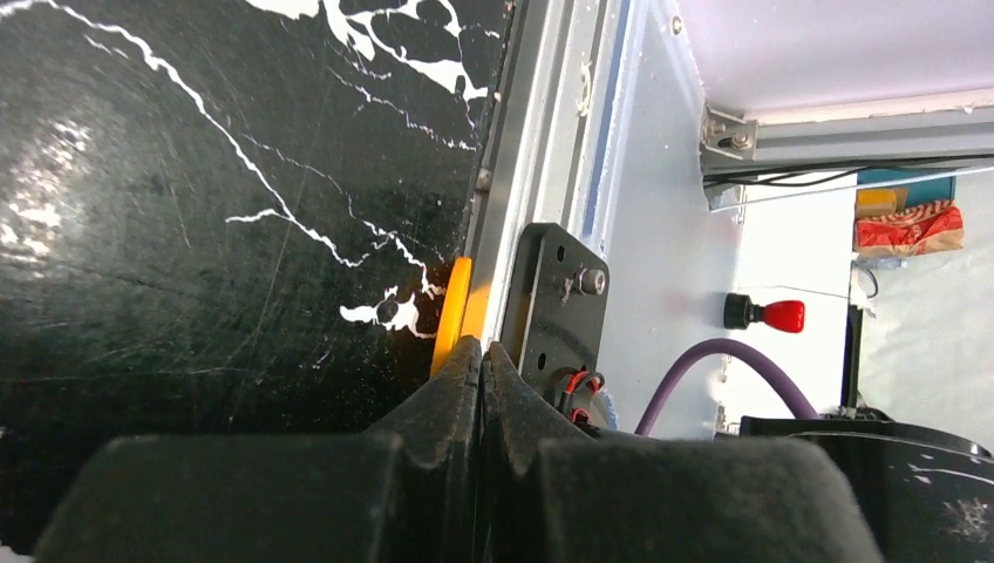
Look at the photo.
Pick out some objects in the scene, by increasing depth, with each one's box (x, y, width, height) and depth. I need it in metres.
- yellow plastic strip: [430, 257, 42, 120]; 0.138 m
- red and black knob: [723, 293, 82, 40]; 0.561 m
- red snack bag: [855, 201, 109, 57]; 1.754 m
- teal box: [857, 169, 98, 39]; 1.789 m
- yellow box: [856, 189, 42, 30]; 1.855 m

